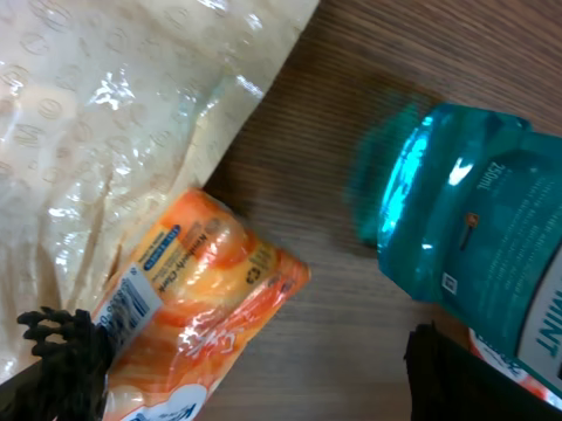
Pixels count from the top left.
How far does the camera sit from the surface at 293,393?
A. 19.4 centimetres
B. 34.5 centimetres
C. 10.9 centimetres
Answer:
A
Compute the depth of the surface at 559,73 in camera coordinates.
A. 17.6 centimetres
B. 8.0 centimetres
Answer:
A
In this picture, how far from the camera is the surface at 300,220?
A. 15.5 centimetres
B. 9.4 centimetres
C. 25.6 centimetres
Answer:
A
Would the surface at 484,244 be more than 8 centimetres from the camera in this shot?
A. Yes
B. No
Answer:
A
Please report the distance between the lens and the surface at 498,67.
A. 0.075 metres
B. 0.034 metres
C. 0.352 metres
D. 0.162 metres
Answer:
D
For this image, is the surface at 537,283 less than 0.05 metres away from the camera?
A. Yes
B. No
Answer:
B
